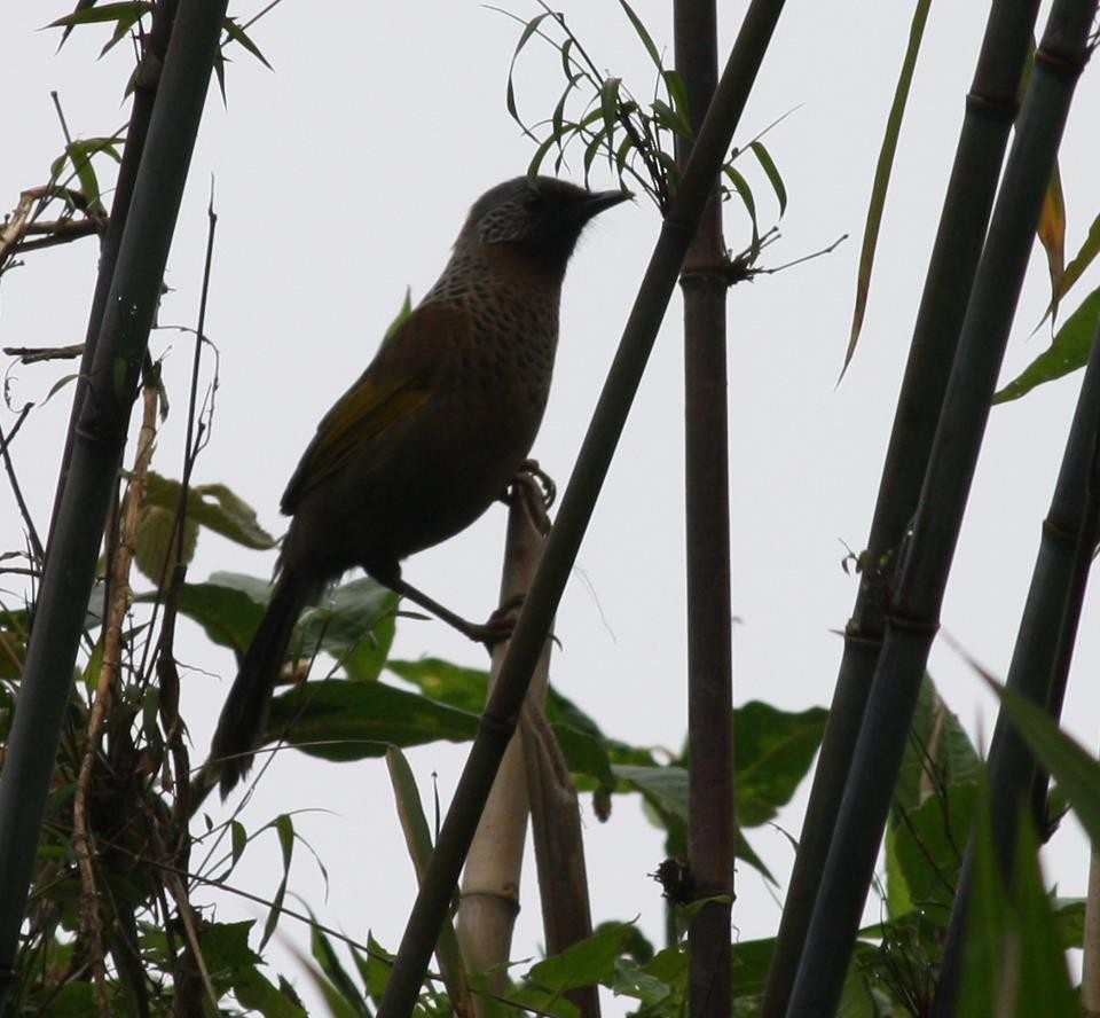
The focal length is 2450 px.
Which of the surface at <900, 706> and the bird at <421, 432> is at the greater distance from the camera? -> The bird at <421, 432> is further.
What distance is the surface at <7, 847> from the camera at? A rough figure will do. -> Looks like 44 cm.
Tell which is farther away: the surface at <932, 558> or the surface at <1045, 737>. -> Probably the surface at <932, 558>.
